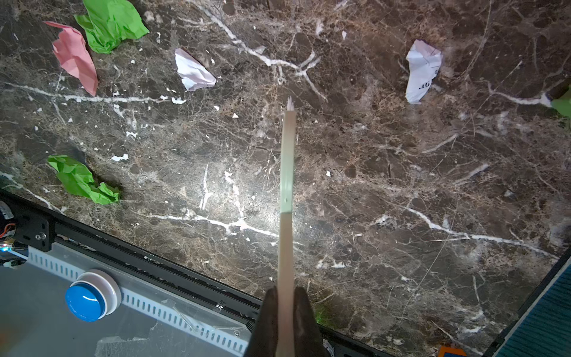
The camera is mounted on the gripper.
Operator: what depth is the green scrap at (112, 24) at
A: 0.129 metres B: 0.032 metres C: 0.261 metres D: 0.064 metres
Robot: C
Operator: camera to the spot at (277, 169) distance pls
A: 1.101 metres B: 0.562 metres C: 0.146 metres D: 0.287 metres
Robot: D
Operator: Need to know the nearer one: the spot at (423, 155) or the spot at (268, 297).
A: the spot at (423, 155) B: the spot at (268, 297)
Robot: B
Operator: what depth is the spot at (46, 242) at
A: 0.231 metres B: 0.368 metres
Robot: B
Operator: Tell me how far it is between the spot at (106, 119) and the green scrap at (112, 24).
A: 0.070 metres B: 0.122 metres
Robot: B
